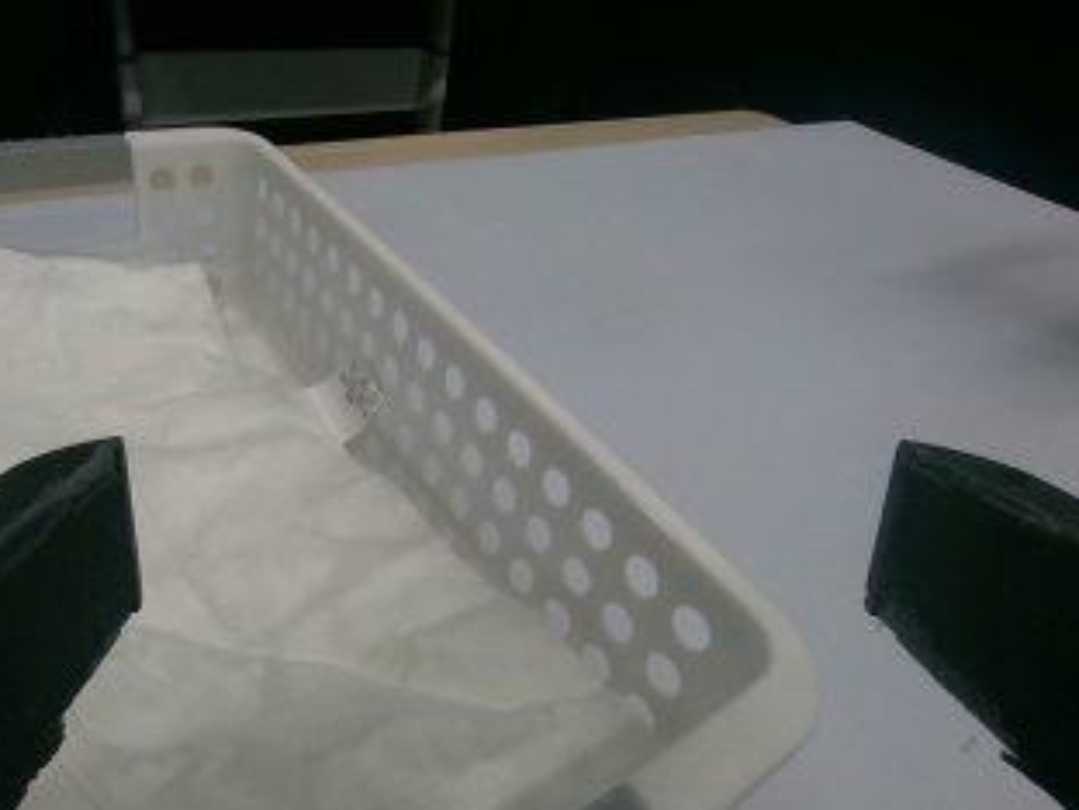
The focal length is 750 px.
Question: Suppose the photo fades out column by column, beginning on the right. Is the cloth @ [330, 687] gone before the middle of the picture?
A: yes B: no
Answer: B: no

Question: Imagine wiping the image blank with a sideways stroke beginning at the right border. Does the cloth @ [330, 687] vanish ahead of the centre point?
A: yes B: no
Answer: B: no

